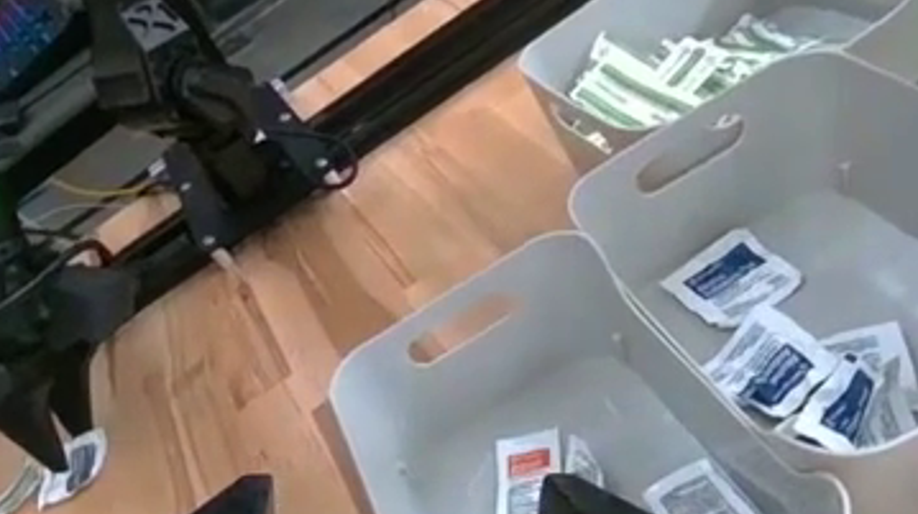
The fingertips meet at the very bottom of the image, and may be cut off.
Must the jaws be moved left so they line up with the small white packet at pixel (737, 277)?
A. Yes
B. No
B

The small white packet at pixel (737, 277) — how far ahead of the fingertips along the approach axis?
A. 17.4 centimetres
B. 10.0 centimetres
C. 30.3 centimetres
C

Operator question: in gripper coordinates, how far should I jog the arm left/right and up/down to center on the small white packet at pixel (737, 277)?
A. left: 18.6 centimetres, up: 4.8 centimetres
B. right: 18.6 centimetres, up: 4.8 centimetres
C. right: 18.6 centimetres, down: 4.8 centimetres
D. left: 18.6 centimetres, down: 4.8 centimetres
C

